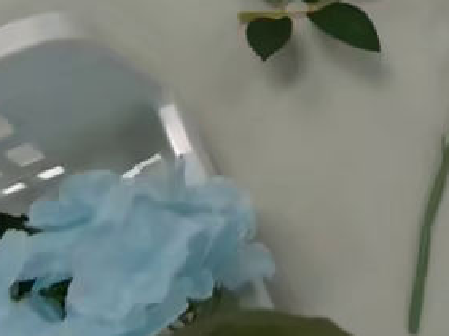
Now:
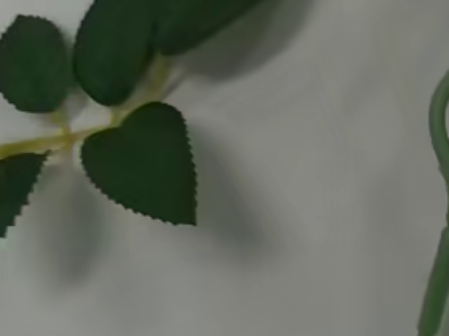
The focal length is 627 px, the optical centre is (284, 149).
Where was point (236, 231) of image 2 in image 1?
[374, 69]
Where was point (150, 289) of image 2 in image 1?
[329, 90]
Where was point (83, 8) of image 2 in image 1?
out of view
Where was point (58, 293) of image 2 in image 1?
[280, 88]
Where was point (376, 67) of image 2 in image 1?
[445, 4]
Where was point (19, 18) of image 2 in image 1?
out of view
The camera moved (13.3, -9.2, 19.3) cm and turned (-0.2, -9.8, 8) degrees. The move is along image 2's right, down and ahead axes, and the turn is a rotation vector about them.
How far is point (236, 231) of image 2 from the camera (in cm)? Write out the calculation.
In image 1: (374, 69)
Lens distortion: small
With the camera's turn undone = (374, 69) rotated by (0.2, 9.8, -8) degrees = (474, 44)
Shift in x = 474 - 236 = 238 px
Pixels from centre = 474 - 284 = 190 px
Depth = (focal length * move right - pixels from centre * move ahead) / shift = (627 * 13.3 - 190 * 19.3) / 238 = (8339.1 - 3667) / 238 = 4672.1 / 238 = 19.6 cm
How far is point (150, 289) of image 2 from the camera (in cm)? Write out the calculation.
In image 1: (329, 90)
Lens distortion: small
With the camera's turn undone = (329, 90) rotated by (0.2, 9.8, -8) degrees = (430, 73)
Shift in x = 430 - 150 = 280 px
Pixels from centre = 430 - 284 = 146 px
Depth = (focal length * move right - pixels from centre * move ahead) / shift = (627 * 13.3 - 146 * 19.3) / 280 = (8339.1 - 2817.8) / 280 = 5521.3 / 280 = 19.7 cm
